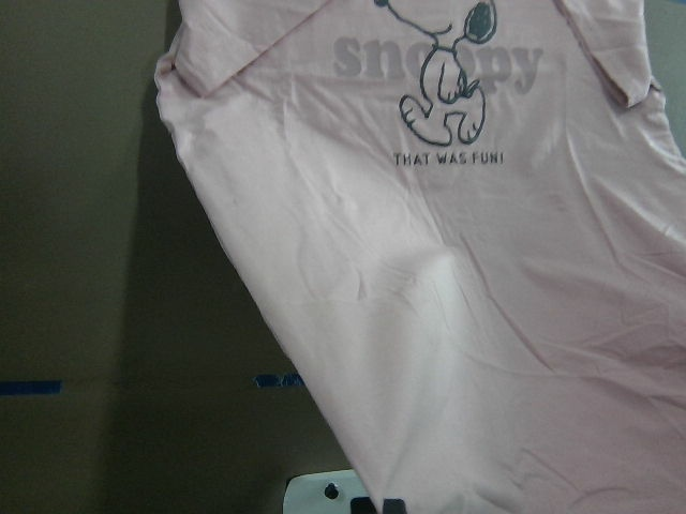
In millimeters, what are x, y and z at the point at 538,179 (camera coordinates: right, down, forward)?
(178, -74, 456)

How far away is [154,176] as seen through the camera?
0.394m

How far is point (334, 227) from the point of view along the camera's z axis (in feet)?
1.221

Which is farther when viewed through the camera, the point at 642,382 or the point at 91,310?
the point at 642,382

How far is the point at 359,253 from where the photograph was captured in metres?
0.368

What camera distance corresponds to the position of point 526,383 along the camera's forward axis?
0.412m

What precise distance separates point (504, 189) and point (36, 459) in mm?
438

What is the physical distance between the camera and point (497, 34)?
1.477 ft

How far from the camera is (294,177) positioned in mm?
380

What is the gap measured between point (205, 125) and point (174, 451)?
0.257 meters

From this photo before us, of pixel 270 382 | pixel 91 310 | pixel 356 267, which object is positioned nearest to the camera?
pixel 356 267

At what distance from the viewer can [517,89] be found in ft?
1.495

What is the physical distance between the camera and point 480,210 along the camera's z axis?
1.433 feet

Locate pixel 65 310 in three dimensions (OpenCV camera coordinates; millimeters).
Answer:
(-211, 38, 379)

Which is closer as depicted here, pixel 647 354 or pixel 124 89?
pixel 124 89

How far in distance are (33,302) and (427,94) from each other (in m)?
0.355

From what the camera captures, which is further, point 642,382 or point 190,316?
point 642,382

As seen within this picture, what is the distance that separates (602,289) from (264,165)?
0.314 m

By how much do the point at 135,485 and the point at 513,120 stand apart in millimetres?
446

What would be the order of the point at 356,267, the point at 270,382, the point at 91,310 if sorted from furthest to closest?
1. the point at 270,382
2. the point at 91,310
3. the point at 356,267

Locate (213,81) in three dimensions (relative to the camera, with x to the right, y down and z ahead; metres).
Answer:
(-0.098, -0.135, 0.379)

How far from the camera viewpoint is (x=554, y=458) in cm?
39.0

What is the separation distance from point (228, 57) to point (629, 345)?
1.359ft
